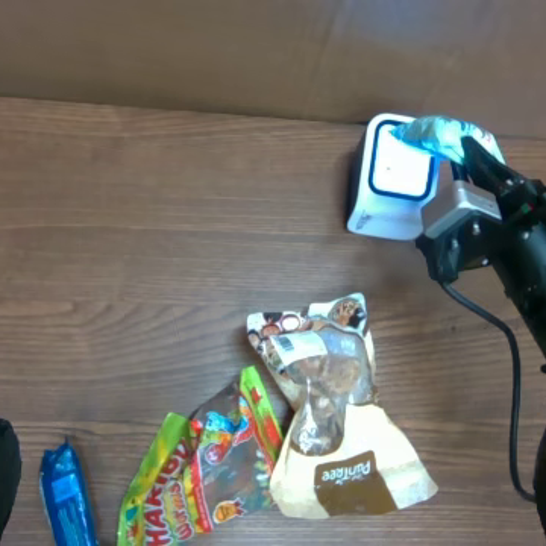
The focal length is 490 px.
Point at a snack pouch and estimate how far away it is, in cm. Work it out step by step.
Location: (200, 483)
Endpoints: (125, 496), (277, 428)
Apparent size = sqrt((277 - 125)**2 + (496 - 428)**2) = 167 px
Real size ~ 15.5 cm
Distance from the camera = focal length * real size / apparent size = 490 * 15.5 / 167 = 45.5 cm
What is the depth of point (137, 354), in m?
0.517
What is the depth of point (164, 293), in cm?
54.2
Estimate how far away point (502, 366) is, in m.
0.572
